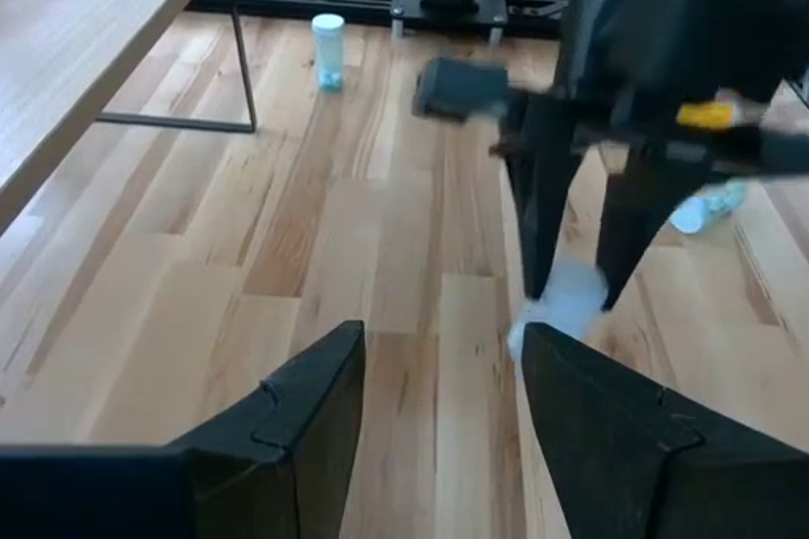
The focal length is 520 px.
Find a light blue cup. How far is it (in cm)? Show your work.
Pixel: (327, 22)
Opposite edges: (328, 15), (328, 89)
Size in pixels = 89 − 15 = 74 px
True size ≈ 6.5 cm
Depth = focal length × true size ÷ size in pixels = 520 × 6.5 ÷ 74 = 45.7 cm
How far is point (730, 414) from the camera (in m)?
0.29
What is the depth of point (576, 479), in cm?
8.2
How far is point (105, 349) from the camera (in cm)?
29.4
